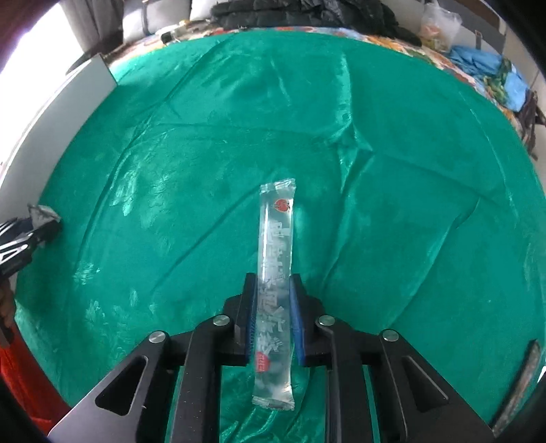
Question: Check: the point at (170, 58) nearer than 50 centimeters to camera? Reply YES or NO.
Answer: YES

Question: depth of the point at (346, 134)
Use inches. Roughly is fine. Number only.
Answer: 6

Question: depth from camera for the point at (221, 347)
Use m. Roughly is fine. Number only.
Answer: 0.07

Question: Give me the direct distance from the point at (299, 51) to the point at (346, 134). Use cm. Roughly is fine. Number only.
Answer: 20

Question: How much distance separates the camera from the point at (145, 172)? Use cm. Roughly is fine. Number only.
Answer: 17

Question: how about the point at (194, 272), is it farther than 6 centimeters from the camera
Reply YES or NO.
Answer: YES

